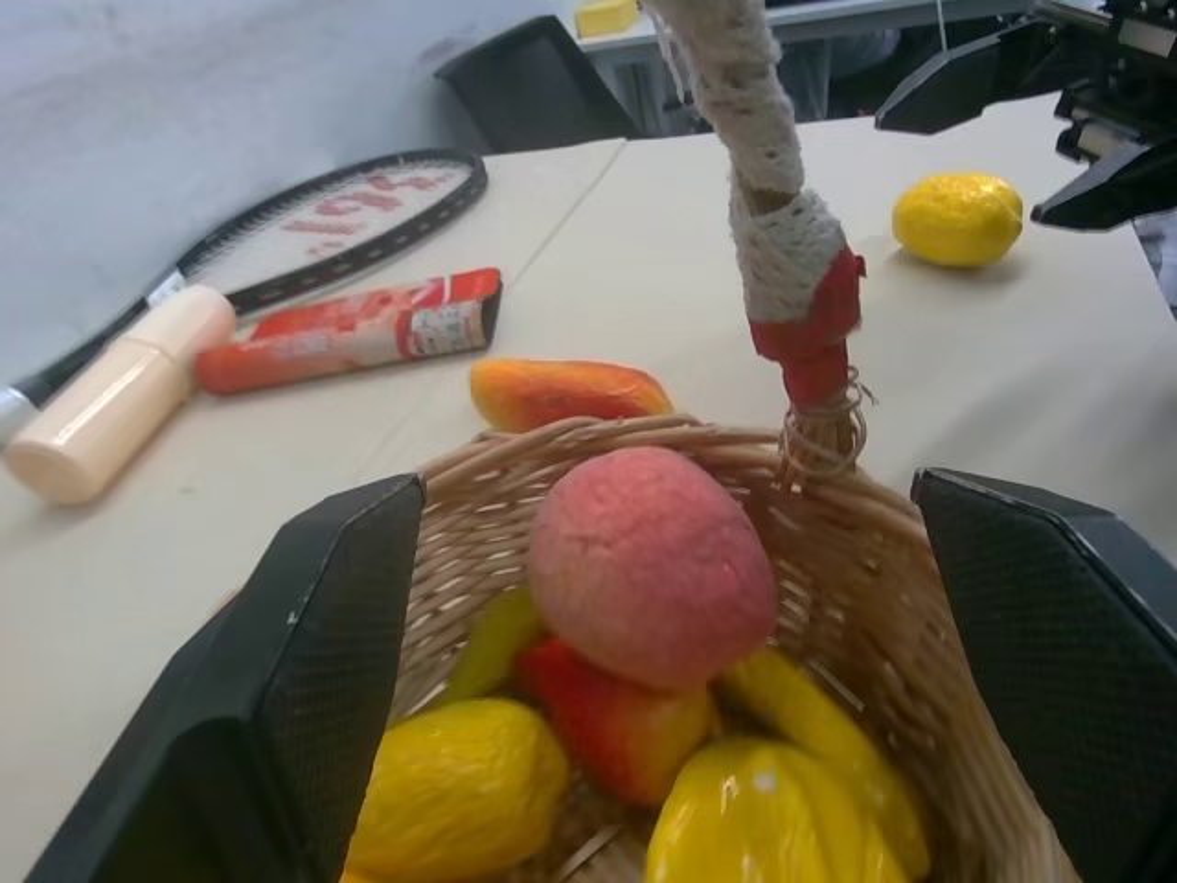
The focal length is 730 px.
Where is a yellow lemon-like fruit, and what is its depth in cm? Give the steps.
Location: (957, 219)
Endpoints: (958, 173), (958, 267)
Apparent size = 267 - 173 = 94 px
Real size ≈ 5.0 cm
Depth = focal length × real size / apparent size = 730 × 5.0 / 94 = 38.8 cm
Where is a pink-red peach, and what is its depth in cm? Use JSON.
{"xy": [648, 565], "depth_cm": 15.9}
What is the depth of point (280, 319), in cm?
50.9
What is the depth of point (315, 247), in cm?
61.5
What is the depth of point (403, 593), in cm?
9.2
